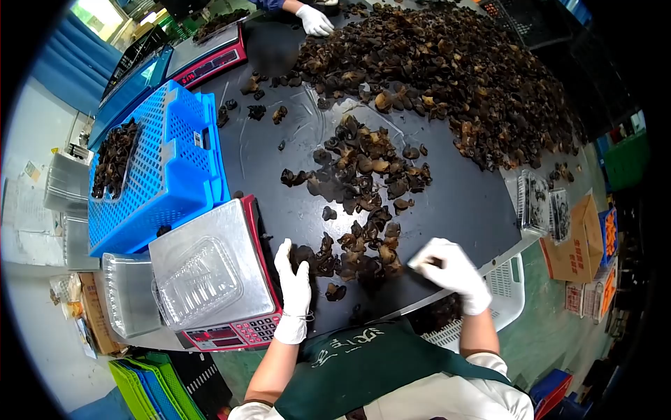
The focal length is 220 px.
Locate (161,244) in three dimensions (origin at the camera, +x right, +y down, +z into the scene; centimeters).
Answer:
(-37.7, 7.0, 37.6)

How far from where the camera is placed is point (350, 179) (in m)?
0.430

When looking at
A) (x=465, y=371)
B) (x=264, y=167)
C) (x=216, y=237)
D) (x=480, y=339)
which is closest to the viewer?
(x=465, y=371)

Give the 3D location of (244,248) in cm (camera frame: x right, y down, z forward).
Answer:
(-14.8, 6.2, 35.8)

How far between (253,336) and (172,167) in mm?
388

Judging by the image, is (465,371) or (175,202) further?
(175,202)

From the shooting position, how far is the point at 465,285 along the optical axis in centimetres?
26.4

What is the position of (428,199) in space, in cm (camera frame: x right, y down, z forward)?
(22.4, -3.0, 44.1)

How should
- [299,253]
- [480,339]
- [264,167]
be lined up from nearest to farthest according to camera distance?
[480,339], [299,253], [264,167]

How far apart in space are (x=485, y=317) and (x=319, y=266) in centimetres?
33.7

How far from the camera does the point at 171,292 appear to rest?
354 mm

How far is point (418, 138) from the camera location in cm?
46.1

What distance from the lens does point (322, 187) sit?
45.1cm

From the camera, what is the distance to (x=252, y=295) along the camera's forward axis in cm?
34.7

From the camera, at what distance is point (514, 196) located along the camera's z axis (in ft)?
1.349

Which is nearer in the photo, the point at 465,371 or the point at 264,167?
the point at 465,371

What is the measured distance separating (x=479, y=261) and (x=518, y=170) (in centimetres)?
29.7

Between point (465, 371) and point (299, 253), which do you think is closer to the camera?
point (465, 371)

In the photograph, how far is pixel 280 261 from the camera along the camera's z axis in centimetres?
38.5

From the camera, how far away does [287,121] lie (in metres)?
0.505

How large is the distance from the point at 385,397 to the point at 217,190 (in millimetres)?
520

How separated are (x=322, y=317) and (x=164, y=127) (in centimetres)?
55.9

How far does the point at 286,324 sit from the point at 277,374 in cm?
10.2
